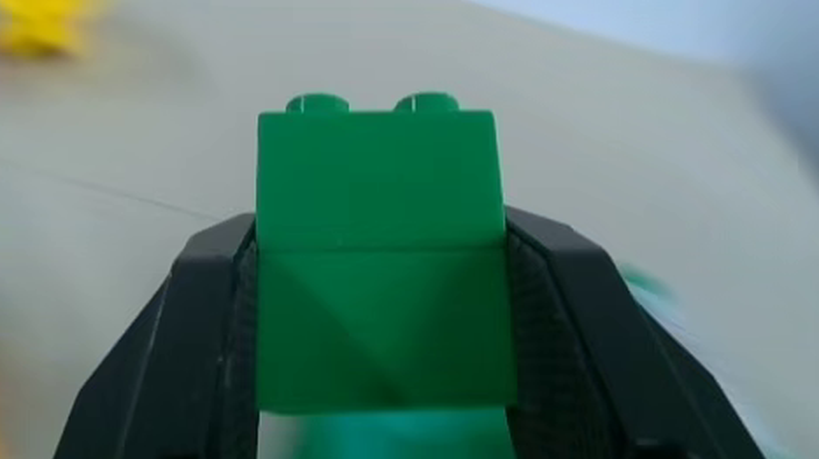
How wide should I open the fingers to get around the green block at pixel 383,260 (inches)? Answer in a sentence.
To fit around the green block at pixel 383,260, the fingers should spread 1.2 in.
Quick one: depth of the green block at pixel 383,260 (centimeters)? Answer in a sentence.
From the viewpoint of this photo, the green block at pixel 383,260 is 8.8 cm away.
